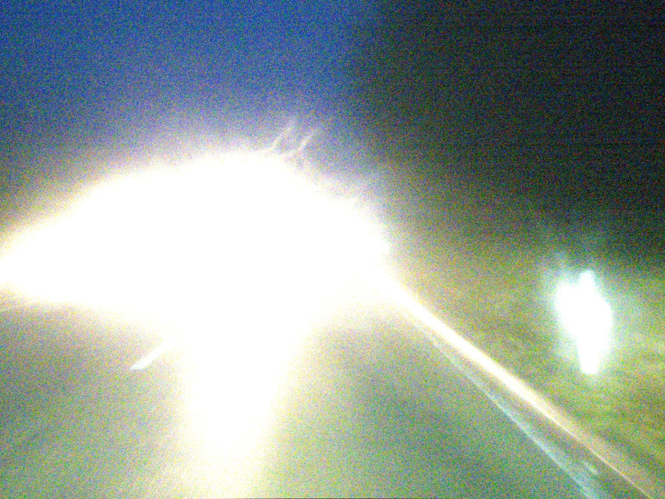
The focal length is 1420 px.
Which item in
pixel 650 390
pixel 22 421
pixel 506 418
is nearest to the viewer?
pixel 22 421

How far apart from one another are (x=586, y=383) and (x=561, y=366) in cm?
51

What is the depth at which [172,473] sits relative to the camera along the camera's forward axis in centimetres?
862

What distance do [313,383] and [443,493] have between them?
223 inches

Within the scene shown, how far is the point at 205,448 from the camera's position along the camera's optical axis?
31.7ft

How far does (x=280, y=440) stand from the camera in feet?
32.8

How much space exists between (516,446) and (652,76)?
52.3ft

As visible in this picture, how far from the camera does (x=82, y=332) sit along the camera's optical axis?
1942 centimetres

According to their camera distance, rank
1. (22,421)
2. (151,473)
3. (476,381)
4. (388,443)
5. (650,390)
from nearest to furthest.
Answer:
(151,473), (388,443), (22,421), (650,390), (476,381)

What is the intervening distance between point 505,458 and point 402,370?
19.4ft

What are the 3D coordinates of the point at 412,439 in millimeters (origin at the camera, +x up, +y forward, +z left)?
(-1356, 10237, -579)

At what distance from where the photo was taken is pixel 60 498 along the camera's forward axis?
782 cm

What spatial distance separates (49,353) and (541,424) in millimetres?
7065

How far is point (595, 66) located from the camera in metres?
30.4

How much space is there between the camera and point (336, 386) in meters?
13.6

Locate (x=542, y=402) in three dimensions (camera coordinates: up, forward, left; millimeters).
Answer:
(-1368, 12832, -1886)

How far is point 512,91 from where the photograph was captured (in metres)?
44.2

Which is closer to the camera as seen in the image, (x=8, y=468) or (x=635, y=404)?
(x=8, y=468)

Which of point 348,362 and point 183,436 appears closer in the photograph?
point 183,436

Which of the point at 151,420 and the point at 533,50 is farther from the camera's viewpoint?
the point at 533,50

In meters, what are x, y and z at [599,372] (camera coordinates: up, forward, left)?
(-1.12, 13.06, -2.45)

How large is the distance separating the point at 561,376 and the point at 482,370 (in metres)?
2.33

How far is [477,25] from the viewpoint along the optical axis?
3977 centimetres
